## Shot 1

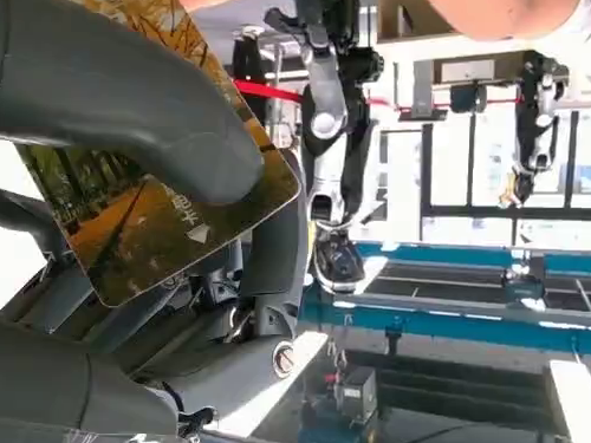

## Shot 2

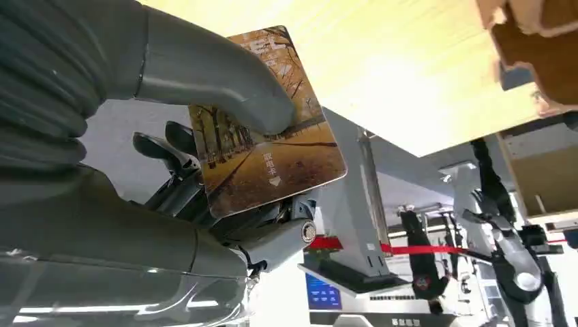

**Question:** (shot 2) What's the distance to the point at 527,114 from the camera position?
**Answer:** around 44 cm

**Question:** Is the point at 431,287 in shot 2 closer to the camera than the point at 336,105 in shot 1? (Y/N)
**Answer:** N

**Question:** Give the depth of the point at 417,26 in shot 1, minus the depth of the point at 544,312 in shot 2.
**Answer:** 92 cm

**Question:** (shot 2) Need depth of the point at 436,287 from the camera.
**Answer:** around 432 cm

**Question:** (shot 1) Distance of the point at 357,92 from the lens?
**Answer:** around 186 cm

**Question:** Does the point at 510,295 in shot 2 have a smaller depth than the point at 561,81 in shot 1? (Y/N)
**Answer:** Y

